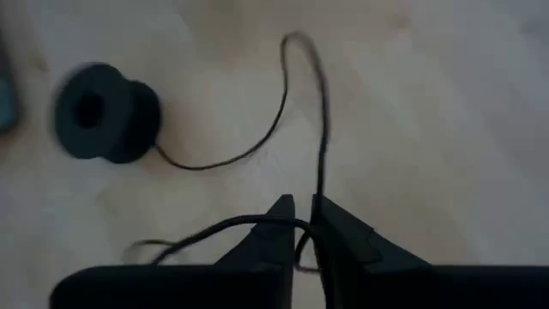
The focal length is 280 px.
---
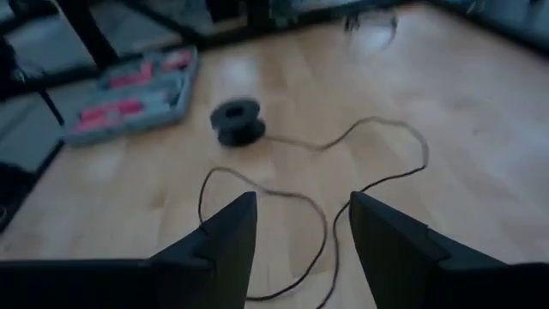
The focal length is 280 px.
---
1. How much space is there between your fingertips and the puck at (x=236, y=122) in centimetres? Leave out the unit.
25.4
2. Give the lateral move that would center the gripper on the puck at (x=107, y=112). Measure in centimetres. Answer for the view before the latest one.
left 11.9
